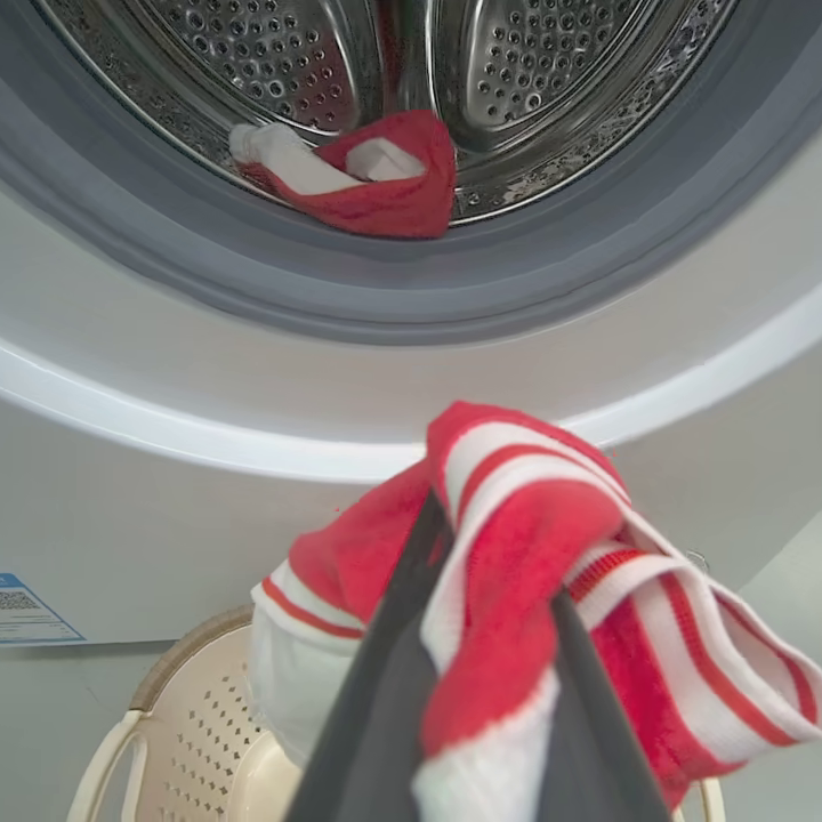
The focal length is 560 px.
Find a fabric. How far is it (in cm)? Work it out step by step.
Position in the image: (391, 207)
Edges: (265, 187), (454, 171)
Size in the image = √((454 − 265)² + (187 − 171)²) = 190 px
Physical size ≈ 8.6 cm
Distance = focal length × physical size ÷ size in the image = 560 × 8.6 ÷ 190 = 25.3 cm
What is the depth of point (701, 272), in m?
0.234
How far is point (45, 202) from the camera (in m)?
0.179
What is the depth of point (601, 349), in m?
0.259
